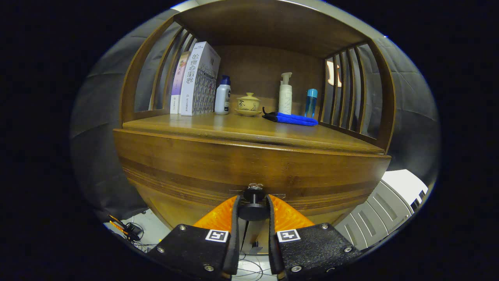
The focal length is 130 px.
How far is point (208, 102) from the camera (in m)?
0.367
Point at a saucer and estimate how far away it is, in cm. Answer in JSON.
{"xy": [248, 113], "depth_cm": 36.4}
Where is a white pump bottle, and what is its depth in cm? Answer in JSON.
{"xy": [285, 95], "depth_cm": 37.3}
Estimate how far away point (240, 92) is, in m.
0.445
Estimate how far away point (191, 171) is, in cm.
15.6
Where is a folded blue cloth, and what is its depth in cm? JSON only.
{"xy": [290, 118], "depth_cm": 32.2}
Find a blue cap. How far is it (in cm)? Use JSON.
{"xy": [225, 80], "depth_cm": 31.9}
